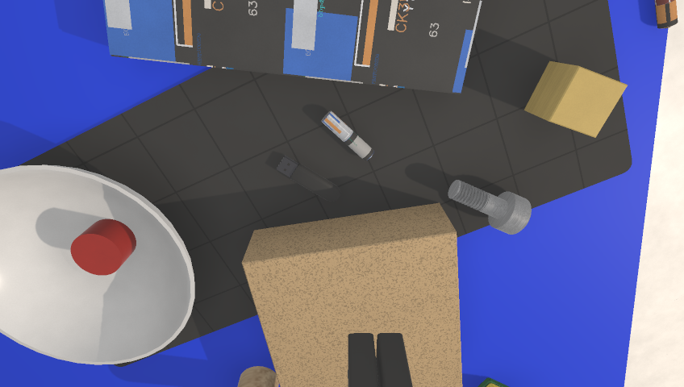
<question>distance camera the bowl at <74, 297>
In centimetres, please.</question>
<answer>Looks like 32.9 cm.</answer>
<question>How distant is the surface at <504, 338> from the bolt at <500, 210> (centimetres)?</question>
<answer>~15.8 cm</answer>
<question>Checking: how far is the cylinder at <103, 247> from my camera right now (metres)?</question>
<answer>It's about 0.288 m away.</answer>
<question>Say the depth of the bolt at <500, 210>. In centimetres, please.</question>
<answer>About 28.8 cm.</answer>
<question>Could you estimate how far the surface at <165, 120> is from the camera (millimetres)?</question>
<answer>Somewhere near 278 mm.</answer>
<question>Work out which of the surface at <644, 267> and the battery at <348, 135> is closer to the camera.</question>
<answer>Pretty sure it's the battery at <348, 135>.</answer>
